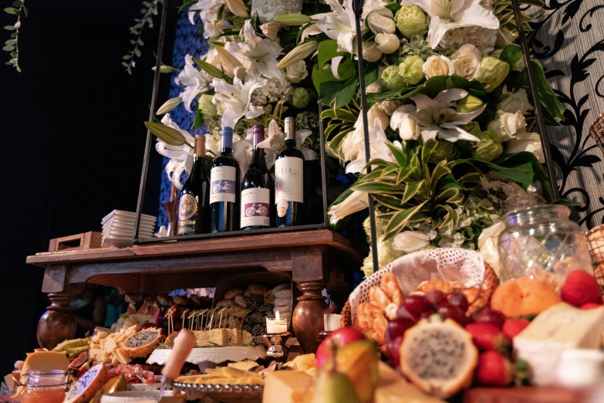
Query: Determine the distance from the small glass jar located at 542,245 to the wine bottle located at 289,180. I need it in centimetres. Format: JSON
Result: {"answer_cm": 69.3}
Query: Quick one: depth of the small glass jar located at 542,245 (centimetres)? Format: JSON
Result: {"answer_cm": 115.1}
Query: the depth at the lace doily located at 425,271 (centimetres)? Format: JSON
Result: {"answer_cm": 124.0}
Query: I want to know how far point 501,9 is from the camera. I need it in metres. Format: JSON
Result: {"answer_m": 1.535}
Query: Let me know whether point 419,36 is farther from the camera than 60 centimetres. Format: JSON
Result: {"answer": true}
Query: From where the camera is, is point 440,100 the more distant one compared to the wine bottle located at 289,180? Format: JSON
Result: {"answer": false}
